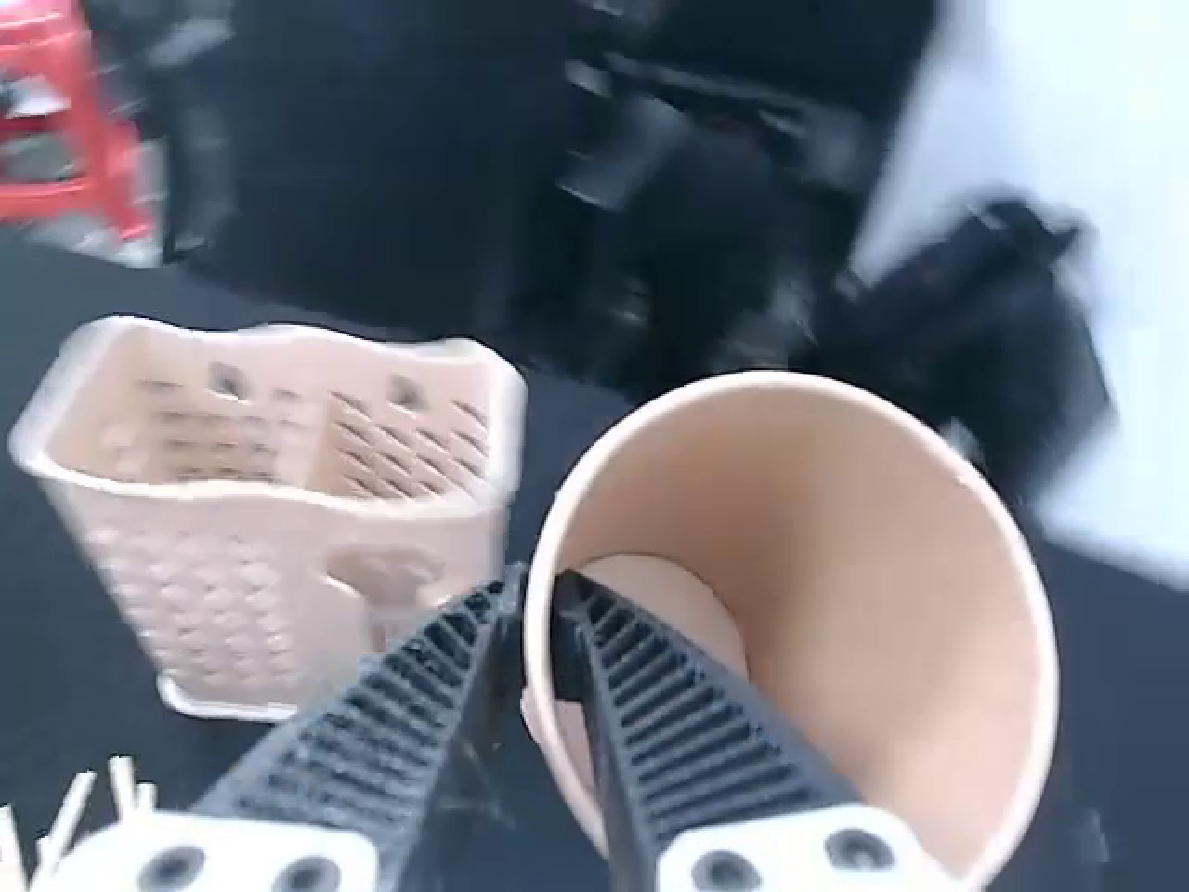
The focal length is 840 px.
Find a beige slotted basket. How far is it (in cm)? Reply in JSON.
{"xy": [229, 435], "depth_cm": 34.8}
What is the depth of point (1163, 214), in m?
0.70
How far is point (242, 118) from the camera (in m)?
0.66
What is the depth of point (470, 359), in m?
0.32
